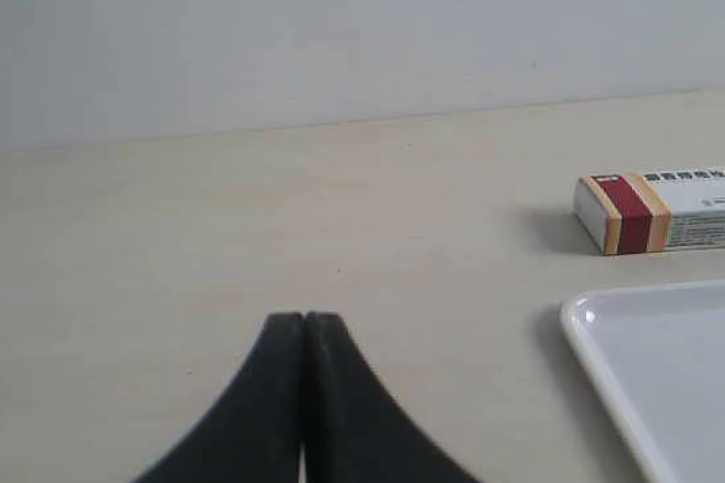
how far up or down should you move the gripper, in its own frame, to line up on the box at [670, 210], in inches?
3.6 inches down.
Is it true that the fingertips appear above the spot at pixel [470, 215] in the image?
No.
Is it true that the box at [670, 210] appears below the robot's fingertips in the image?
No.
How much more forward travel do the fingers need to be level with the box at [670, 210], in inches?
Approximately 11.6 inches.
